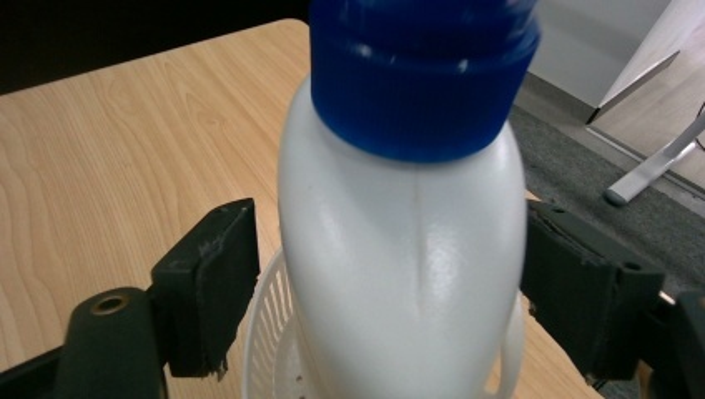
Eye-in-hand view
What's the camera depth reading for the point at column 616, row 323 in centimeters? Reply in plain English. The point at column 616, row 323 is at a depth of 6.5cm.
What's the camera depth reading for the point at column 200, row 49 in centimeters? Reply in plain English. The point at column 200, row 49 is at a depth of 47.1cm.
What's the camera depth reading for the point at column 544, row 270 in centimeters? Reply in plain English. The point at column 544, row 270 is at a depth of 7.8cm.
